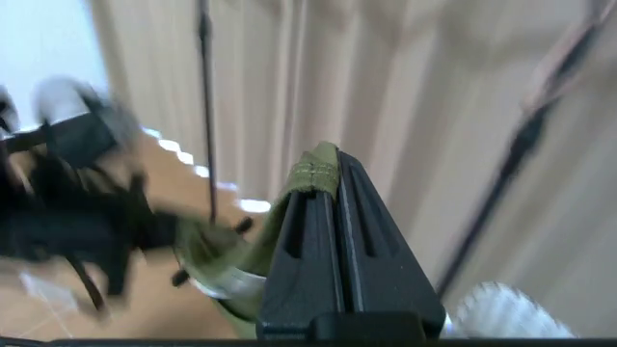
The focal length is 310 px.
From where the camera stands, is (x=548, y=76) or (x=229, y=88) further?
(x=229, y=88)

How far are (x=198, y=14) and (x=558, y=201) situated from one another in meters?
1.073

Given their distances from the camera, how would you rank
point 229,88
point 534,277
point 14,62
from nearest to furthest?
1. point 534,277
2. point 229,88
3. point 14,62

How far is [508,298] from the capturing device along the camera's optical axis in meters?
0.671

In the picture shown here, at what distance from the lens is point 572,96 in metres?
0.607

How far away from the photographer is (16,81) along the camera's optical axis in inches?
55.64

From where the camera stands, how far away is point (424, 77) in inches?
28.90

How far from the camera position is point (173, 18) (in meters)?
1.027

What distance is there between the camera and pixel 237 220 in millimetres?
1287

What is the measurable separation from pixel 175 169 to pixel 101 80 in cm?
56.1

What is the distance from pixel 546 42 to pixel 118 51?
1.415m

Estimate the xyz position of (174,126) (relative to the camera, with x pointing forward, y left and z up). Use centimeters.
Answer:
(134.8, 58.0, 20.9)

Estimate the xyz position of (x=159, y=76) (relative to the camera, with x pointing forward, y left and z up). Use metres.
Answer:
(1.222, 0.584, 0.385)

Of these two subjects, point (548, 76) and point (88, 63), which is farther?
point (88, 63)

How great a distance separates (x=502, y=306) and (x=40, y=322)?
3.999 ft

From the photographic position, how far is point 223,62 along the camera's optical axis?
3.401ft

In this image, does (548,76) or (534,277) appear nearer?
(548,76)

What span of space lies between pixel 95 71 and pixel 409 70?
152.2cm

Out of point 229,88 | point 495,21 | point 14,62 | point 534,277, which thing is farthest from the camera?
point 14,62

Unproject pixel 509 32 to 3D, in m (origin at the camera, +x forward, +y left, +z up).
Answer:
(0.603, -0.384, 0.275)

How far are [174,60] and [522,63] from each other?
3.457ft

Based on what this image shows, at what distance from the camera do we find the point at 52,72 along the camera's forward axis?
146.2 cm

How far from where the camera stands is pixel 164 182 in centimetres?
136.5
